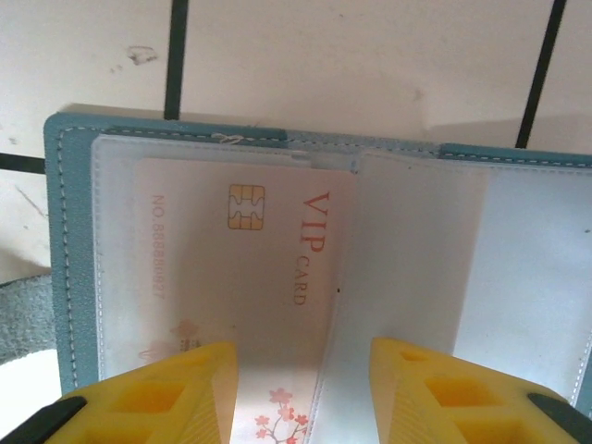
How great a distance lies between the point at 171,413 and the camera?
6.0 centimetres

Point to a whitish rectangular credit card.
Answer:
(240,277)

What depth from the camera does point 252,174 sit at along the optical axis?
0.088 meters

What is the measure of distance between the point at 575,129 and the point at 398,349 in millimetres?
88

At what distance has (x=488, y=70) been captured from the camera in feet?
0.332

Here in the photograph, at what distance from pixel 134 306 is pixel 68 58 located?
0.203 feet

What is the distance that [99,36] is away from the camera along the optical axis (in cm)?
8.6

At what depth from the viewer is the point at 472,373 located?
7.0cm

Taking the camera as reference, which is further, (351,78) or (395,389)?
(351,78)

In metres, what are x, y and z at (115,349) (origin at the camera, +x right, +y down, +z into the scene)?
(-0.047, 0.032, 0.094)

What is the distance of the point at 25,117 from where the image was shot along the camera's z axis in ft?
0.287

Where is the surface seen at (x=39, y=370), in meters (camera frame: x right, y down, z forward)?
(-0.072, 0.041, 0.102)

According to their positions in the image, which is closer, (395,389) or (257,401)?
(395,389)

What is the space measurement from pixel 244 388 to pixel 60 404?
4.7 centimetres

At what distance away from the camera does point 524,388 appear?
0.211 ft

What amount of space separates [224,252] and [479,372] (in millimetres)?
61

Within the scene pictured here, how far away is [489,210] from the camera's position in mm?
97
